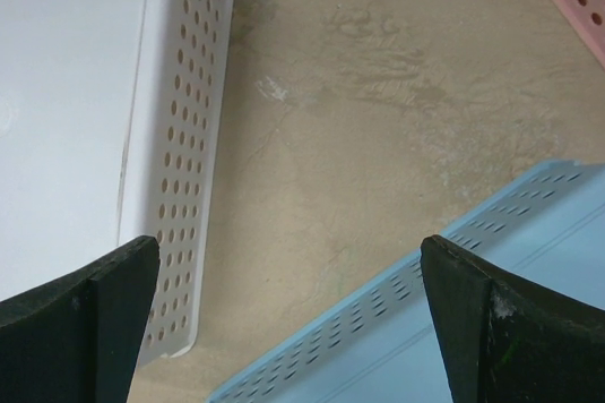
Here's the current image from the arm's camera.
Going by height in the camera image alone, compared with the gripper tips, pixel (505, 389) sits lower.
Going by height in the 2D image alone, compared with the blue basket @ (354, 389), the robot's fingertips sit higher.
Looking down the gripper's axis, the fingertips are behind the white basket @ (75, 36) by 14 centimeters.
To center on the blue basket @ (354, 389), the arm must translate right.
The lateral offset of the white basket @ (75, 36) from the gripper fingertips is 12 centimeters to the left.
